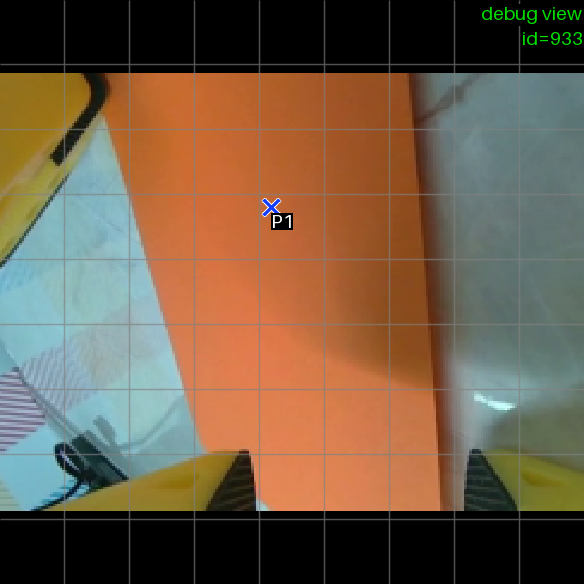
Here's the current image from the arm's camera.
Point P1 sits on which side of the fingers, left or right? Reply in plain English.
Horizontally, point P1 is offset from the gripper to the left.
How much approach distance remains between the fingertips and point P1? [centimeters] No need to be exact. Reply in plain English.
The forward offset of point P1 from the gripper's fingertips along the gripper's pointing direction is 3 centimetres.
